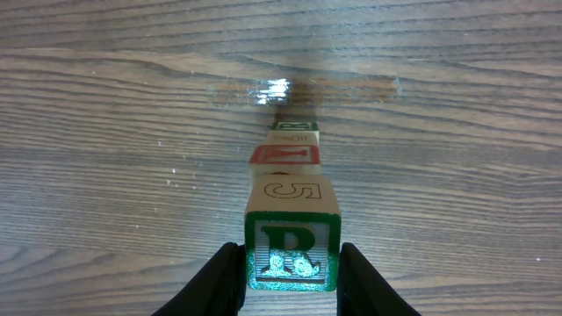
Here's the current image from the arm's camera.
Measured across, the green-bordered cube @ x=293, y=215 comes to 3.0 cm.
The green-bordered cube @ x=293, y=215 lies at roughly 8.8 cm from the camera.
